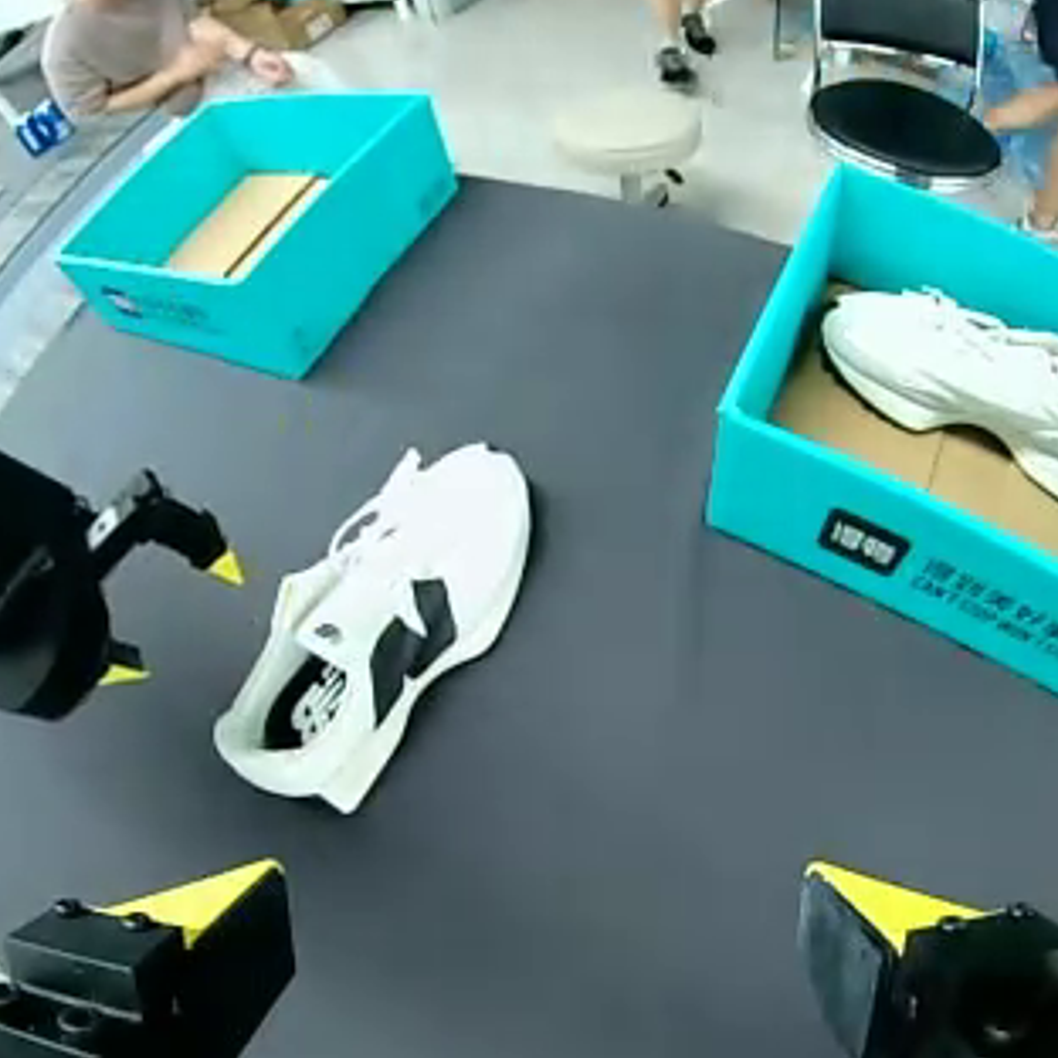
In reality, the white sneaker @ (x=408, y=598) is 114 millimetres wide.
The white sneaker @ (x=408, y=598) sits 453 millimetres from the camera.
